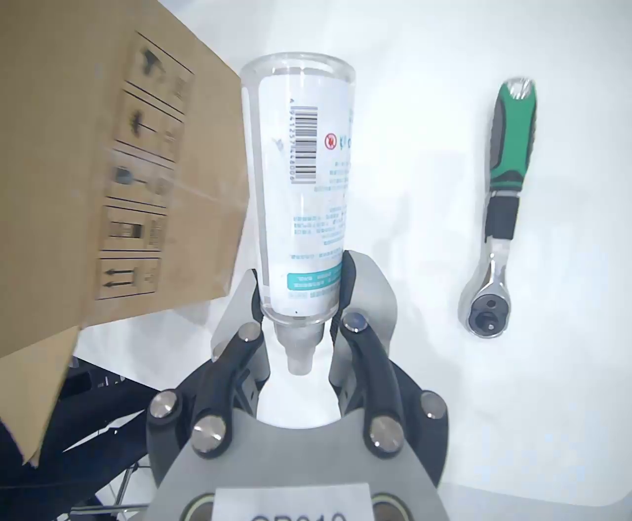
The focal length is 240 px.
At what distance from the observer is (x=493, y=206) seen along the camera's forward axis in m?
0.177

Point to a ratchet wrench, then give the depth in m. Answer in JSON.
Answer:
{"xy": [499, 212], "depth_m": 0.174}

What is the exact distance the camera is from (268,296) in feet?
0.332

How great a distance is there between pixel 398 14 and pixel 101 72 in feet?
0.852

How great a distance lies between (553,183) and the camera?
0.566 feet

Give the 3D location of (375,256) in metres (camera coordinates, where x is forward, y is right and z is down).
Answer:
(0.236, 0.065, -0.007)

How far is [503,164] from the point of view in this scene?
0.546 ft

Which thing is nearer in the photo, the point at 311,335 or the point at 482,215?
the point at 311,335

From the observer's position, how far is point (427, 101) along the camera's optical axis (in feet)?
0.672

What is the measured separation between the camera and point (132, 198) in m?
0.169

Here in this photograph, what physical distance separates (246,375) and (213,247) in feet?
0.680

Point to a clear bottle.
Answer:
(301, 173)

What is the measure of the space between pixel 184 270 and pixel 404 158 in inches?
9.32

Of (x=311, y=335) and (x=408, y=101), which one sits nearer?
(x=311, y=335)

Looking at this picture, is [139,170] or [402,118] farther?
[402,118]

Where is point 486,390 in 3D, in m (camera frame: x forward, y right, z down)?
(0.202, 0.155, 0.108)

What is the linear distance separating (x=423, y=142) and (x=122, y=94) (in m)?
0.234

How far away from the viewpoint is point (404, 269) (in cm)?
22.5

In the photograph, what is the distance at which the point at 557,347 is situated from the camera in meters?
0.179
